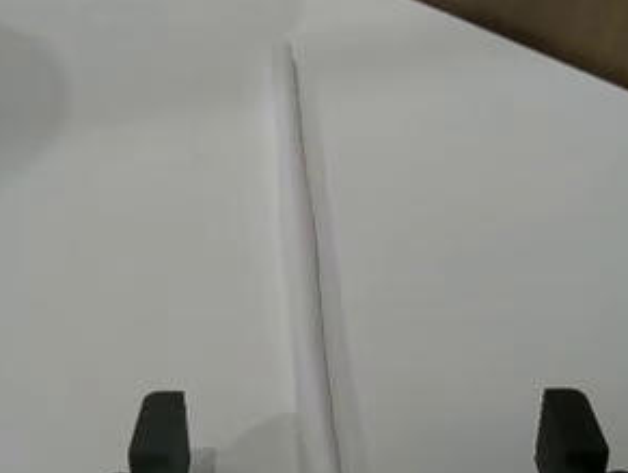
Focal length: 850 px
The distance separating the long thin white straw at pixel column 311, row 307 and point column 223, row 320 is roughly 2 centimeters.
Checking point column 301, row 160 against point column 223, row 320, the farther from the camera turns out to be point column 301, row 160.
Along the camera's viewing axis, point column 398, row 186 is 24 centimeters out.
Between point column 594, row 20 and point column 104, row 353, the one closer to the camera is point column 104, row 353.
